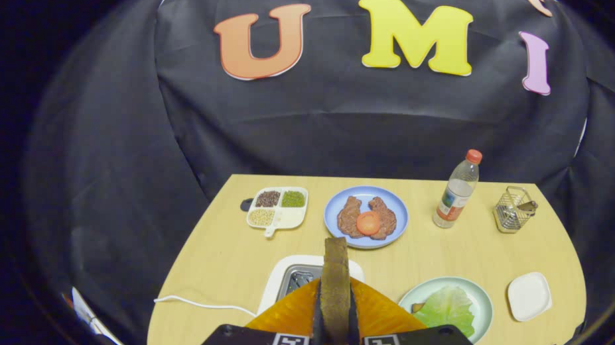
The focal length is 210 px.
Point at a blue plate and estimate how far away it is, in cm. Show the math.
Location: (334, 209)
Endpoints: (324, 217), (409, 217)
Span in pixels = 409 - 324 = 85 px
Actual span: about 20.4 cm
Depth = focal length * actual span / span in pixels = 210 * 20.4 / 85 = 50.4 cm
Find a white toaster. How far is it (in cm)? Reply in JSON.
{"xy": [290, 275], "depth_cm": 23.8}
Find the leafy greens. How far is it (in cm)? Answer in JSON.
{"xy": [450, 309], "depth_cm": 28.3}
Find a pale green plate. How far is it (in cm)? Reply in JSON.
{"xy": [478, 302], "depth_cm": 28.6}
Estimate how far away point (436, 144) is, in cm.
67.2
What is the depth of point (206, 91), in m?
0.53
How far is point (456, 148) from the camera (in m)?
0.67
